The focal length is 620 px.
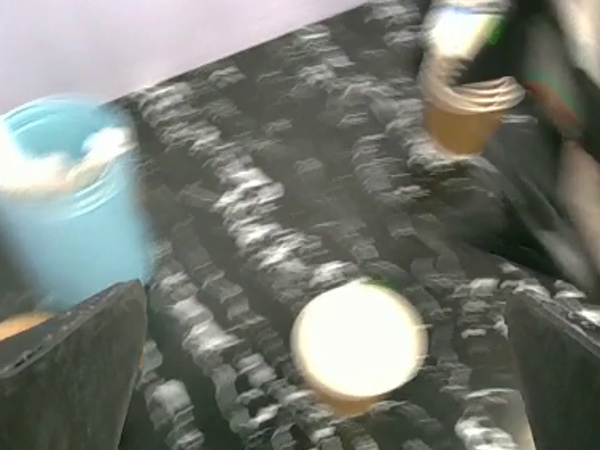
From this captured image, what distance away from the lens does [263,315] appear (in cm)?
56.7

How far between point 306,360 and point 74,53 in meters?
0.406

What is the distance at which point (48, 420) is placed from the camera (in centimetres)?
10.0

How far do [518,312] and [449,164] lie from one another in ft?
1.859

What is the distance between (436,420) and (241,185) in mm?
303

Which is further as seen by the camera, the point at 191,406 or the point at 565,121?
the point at 191,406

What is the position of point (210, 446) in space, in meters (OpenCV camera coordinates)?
(-0.070, 0.176, 0.497)

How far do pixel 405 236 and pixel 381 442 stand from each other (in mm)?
211

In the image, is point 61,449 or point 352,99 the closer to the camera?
point 61,449

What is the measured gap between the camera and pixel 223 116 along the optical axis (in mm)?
710

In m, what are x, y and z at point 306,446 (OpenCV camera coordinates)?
(0.006, 0.178, 0.501)

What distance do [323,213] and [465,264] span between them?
5.97 inches

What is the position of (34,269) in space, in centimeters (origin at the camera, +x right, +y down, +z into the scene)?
(-21.4, 3.6, 51.3)

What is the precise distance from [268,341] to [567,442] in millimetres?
453

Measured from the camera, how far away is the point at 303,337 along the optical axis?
45.5cm

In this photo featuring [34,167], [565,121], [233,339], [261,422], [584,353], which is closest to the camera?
[584,353]

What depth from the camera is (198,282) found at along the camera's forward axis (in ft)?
1.913

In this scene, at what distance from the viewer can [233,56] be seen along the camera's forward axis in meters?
0.770

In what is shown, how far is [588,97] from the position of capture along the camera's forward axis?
0.692 feet

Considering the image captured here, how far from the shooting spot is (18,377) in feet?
0.298

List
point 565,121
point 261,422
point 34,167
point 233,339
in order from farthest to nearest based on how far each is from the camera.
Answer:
point 233,339 > point 261,422 > point 34,167 > point 565,121

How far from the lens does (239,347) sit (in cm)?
54.8

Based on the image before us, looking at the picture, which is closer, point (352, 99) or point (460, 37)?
point (460, 37)
